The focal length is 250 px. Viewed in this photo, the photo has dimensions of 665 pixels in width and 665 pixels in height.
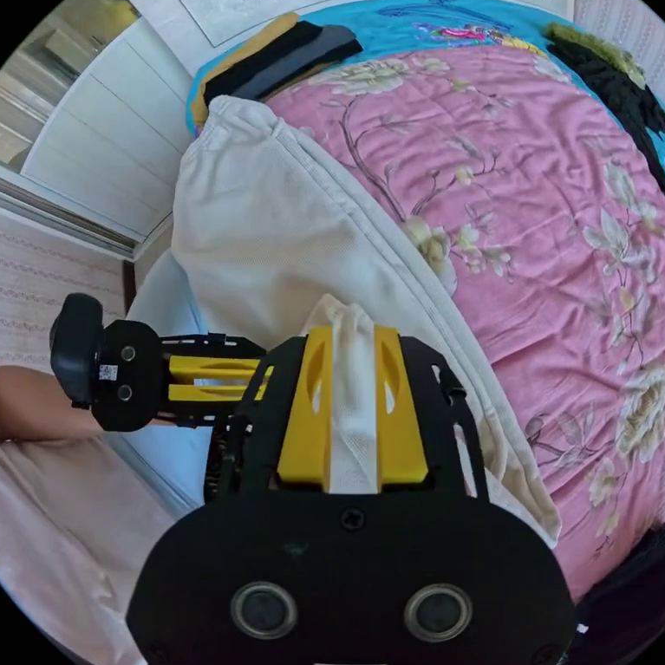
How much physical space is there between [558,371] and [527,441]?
86 millimetres

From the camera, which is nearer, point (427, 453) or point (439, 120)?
point (427, 453)

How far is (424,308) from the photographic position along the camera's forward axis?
222mm

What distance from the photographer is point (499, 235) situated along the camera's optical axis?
0.221 meters

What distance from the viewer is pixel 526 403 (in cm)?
20.3

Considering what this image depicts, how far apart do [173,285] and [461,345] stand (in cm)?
38.6

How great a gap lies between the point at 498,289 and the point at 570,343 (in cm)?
11.4

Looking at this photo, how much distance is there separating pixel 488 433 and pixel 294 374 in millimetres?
220

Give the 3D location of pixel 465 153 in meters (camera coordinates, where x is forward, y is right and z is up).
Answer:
(0.236, 0.167, 0.232)

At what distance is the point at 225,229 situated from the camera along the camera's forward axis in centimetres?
27.3

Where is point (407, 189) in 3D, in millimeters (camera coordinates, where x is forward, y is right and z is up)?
(249, 85, 167)

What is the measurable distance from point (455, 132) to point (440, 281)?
23.1 centimetres

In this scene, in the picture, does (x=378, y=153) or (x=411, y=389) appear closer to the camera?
(x=411, y=389)

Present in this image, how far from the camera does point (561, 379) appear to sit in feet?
0.641

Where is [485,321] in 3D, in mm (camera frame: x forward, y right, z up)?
(219, 154, 11)

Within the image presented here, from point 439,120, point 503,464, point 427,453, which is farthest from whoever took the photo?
point 439,120

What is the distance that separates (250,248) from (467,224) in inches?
9.70

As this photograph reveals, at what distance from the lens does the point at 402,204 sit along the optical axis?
0.816ft

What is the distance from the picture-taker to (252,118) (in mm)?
248

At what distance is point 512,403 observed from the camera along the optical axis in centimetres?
20.8

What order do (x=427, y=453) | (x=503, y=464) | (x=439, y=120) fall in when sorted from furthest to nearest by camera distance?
(x=439, y=120)
(x=503, y=464)
(x=427, y=453)

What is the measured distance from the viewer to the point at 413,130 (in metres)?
0.256

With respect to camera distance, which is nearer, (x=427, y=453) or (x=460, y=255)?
(x=427, y=453)
